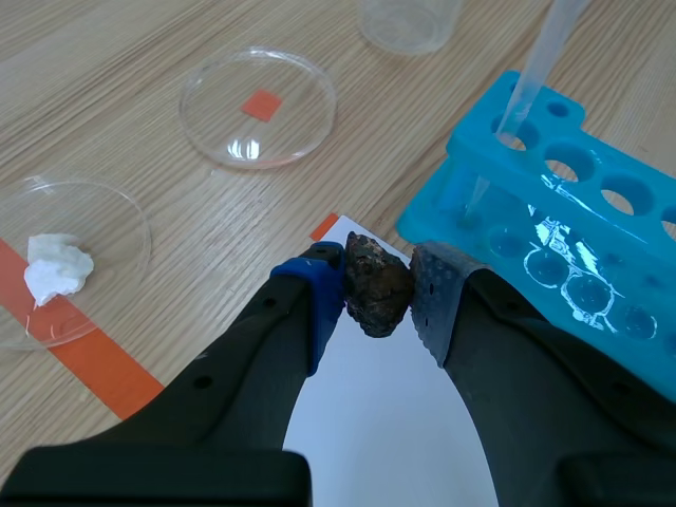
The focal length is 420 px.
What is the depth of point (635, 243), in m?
0.133
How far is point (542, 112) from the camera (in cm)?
15.7
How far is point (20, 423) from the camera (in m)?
0.167
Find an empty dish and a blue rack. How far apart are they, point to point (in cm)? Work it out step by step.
Empty dish: at (301, 132), depth ~ 24.1 cm
Blue rack: at (592, 210), depth ~ 13.6 cm
Offset in the image plane ~ 12.1 cm
Depth offset = 24.1 - 13.6 = 10.5 cm
Straight-line distance = sqrt(offset in the image plane**2 + depth offset**2) = sqrt(12.1**2 + 10.5**2) = 16.0 cm
